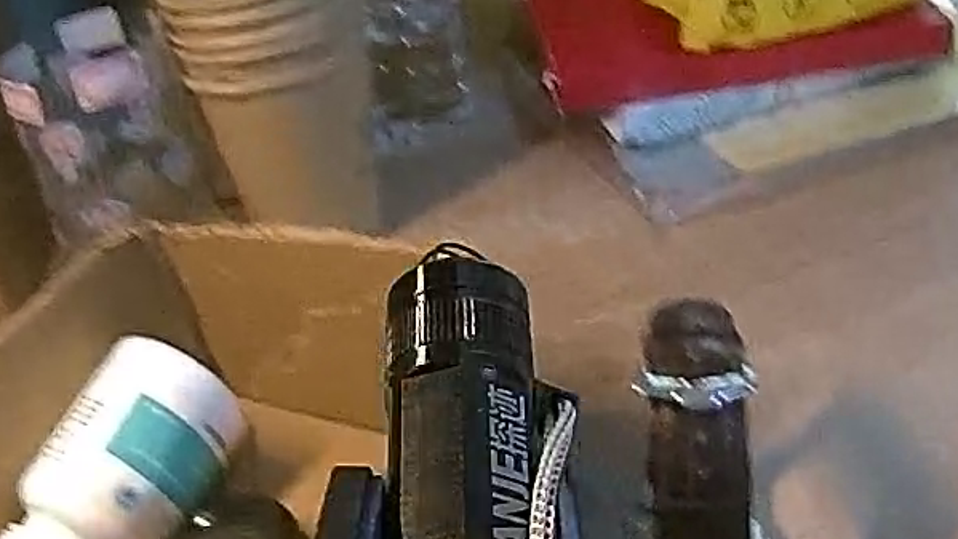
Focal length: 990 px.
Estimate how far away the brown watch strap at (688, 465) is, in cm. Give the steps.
Physical span ≈ 2.2 cm
Edge pixels: (646, 466), (752, 464)
Apparent span = √((752 - 646)² + (466 - 464)²) = 106 px
Distance from the camera = focal length · physical span / apparent span = 990 · 2.2 / 106 = 20.5 cm
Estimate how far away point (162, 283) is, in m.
0.286
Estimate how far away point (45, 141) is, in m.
0.316
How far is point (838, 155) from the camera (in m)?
0.374
